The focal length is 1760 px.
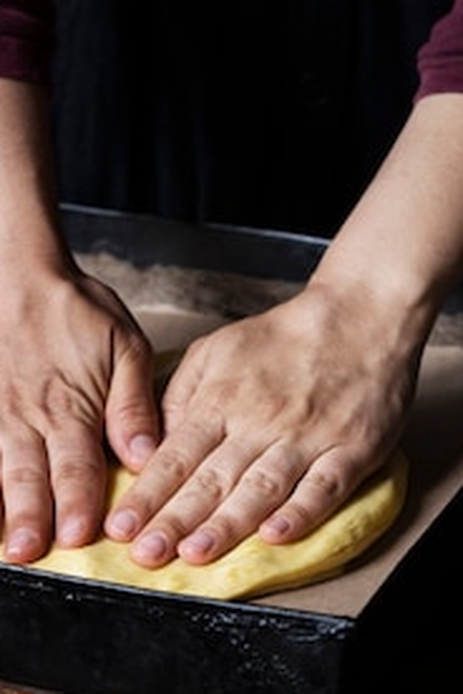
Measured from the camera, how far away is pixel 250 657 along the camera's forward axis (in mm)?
1014

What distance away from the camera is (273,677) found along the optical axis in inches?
40.1

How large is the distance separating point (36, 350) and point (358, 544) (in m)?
0.29

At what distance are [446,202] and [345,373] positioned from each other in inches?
6.1

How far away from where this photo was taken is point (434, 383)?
1517 millimetres

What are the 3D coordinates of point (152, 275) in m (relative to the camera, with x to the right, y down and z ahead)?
(-0.07, -0.07, 1.65)

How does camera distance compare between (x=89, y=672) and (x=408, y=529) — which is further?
(x=408, y=529)

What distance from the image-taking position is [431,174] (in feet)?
4.39

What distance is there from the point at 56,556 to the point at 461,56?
1.64 ft

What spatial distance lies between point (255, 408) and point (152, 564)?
0.15 meters

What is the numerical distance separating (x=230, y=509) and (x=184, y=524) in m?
0.03

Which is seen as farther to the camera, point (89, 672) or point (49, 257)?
point (49, 257)

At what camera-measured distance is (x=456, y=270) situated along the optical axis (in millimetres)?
1347

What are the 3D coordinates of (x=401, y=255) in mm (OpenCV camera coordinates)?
(127, -68, 1325)

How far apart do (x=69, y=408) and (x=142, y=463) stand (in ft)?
0.24

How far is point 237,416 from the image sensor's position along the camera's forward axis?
1.28 meters

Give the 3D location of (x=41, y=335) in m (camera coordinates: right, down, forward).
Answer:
(-0.14, -0.01, 1.33)

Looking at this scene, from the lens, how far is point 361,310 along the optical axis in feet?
4.32

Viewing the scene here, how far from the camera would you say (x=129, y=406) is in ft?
4.31

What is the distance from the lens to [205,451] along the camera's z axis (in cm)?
127
